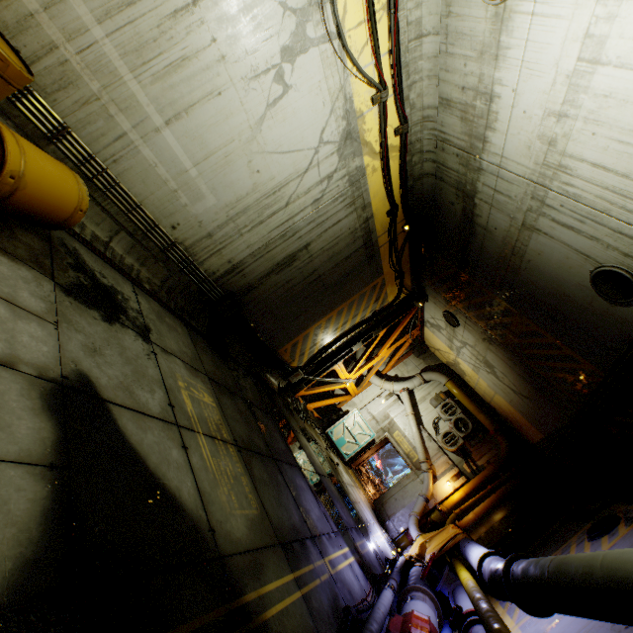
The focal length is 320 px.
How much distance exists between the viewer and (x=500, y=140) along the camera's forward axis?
6.10m

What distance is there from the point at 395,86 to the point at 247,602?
27.6 ft

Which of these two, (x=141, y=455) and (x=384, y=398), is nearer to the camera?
(x=141, y=455)

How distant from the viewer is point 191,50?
448 centimetres

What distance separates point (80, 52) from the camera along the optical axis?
395 cm

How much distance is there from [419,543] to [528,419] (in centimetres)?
622

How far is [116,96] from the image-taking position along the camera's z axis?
4.38 m

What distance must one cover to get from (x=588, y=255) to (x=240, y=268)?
7.09m

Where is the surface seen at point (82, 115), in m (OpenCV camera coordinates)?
(-3.19, -2.75, 4.32)

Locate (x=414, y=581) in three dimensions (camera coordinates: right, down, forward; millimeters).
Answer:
(2522, 6779, 8109)

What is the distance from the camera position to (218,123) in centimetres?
523

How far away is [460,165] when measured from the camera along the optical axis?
24.1ft

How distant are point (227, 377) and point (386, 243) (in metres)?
6.09

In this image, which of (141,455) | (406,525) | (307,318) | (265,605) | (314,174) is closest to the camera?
(141,455)

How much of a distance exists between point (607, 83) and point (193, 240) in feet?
22.7

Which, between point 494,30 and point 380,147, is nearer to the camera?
point 494,30

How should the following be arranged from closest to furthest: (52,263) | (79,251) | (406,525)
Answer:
1. (52,263)
2. (79,251)
3. (406,525)

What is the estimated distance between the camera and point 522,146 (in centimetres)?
580

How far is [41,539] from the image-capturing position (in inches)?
69.6

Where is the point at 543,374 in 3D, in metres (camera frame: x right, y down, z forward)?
(6.91, 1.76, 9.64)

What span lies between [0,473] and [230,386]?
5.08 meters

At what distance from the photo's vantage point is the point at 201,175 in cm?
563
